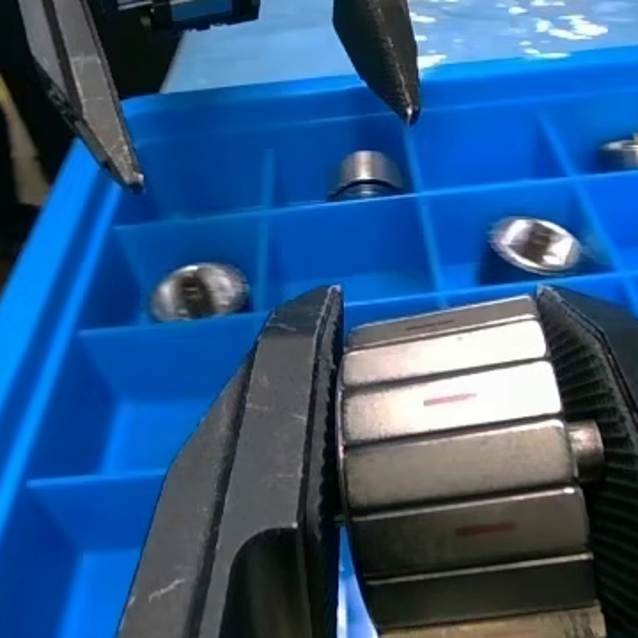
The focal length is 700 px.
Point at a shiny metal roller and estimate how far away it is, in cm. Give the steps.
Position in the image: (461, 463)
Opposite edges: (344, 488), (601, 469)
Span in pixels = sqrt((601 - 344)^2 + (488 - 469)^2) = 258 px
Actual span: about 2.7 cm
Depth = focal length * actual span / span in pixels = 700 * 2.7 / 258 = 7.3 cm
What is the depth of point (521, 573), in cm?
7.2
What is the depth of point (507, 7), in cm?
45.8
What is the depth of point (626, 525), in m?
0.07
